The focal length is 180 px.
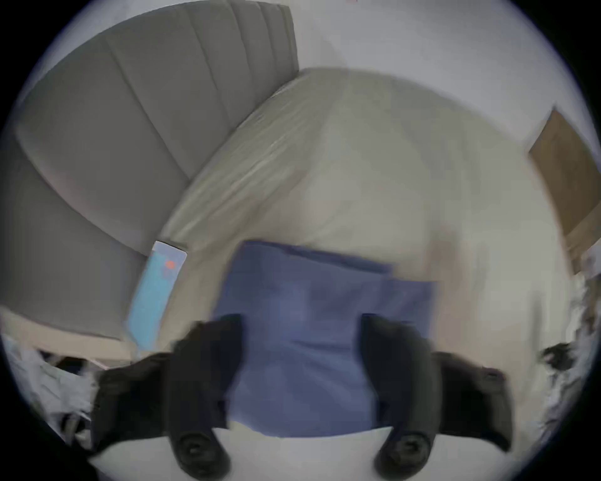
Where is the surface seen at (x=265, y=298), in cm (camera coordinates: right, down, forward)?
(-3.7, 6.1, 18.2)

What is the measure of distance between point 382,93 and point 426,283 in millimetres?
600

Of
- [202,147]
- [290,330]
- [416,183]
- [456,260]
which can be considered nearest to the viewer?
[290,330]

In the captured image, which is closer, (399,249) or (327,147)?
(399,249)

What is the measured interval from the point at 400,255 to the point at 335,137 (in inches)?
9.71

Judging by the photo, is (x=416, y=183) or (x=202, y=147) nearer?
(x=416, y=183)

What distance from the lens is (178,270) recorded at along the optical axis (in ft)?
0.669

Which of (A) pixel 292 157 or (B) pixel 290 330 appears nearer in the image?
(B) pixel 290 330

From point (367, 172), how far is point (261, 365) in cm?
30.4

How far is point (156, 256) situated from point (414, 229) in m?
0.380

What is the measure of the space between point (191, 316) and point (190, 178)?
0.243 meters

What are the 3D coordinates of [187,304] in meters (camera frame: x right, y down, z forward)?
(-0.143, 0.080, 0.187)

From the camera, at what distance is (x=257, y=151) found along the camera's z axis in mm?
298

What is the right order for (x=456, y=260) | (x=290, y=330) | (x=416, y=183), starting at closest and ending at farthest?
(x=290, y=330) < (x=456, y=260) < (x=416, y=183)

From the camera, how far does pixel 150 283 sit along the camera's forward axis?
0.634ft

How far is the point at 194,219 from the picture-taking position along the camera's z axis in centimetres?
24.2

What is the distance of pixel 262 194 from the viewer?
0.830 ft

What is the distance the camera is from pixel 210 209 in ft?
0.813

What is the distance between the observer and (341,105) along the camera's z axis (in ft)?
1.189

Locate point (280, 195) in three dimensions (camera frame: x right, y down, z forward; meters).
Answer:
(-0.029, -0.066, 0.250)

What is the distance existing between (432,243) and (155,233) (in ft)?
1.396

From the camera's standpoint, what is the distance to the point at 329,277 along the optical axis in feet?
0.624

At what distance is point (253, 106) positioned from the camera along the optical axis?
1.245ft
